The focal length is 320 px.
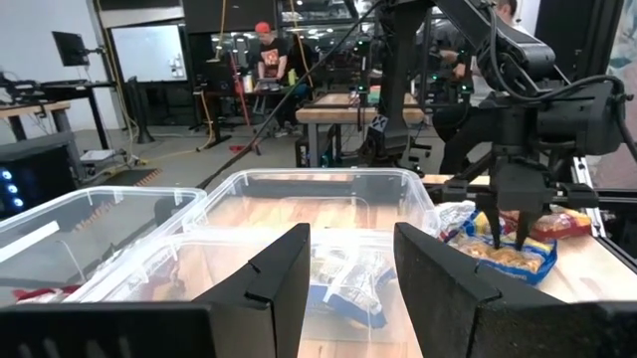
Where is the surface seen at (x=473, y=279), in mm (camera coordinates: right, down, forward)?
(31, 20, 65)

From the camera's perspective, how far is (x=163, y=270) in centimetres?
28.5

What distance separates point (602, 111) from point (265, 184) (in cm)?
40.9

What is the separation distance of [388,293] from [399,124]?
40.9cm

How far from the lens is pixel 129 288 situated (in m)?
0.249

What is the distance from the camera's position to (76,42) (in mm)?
3027

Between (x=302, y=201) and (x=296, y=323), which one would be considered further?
(x=302, y=201)

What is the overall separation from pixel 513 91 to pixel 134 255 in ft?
1.486

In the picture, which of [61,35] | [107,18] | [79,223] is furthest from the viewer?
[107,18]

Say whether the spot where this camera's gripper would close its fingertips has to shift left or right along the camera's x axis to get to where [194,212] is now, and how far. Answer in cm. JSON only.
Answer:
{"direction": "left", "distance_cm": 14.8}

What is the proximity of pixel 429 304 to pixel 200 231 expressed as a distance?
0.273 m

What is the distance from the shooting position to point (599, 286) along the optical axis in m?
0.452

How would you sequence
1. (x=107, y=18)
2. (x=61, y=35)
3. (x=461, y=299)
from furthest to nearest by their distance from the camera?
(x=107, y=18), (x=61, y=35), (x=461, y=299)

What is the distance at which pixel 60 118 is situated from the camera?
3.083 meters

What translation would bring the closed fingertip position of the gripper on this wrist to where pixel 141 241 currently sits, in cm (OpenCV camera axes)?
(-17.4, 3.6, 18.1)

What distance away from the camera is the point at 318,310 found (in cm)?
32.4

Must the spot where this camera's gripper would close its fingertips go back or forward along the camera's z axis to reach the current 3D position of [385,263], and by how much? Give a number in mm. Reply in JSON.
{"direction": "forward", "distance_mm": 176}

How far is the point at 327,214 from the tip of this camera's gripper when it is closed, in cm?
36.8

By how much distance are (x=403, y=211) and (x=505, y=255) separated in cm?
14.5

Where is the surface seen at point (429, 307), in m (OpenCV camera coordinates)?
(0.026, 0.031, 0.078)

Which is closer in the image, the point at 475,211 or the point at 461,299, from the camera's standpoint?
the point at 461,299

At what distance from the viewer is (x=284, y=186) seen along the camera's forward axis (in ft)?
1.539

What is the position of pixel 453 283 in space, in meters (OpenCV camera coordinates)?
(0.027, 0.021, 0.067)

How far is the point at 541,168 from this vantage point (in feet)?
1.247

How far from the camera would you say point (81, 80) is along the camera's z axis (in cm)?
331.1

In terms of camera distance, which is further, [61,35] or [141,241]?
[61,35]

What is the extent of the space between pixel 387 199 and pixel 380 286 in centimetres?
18.1
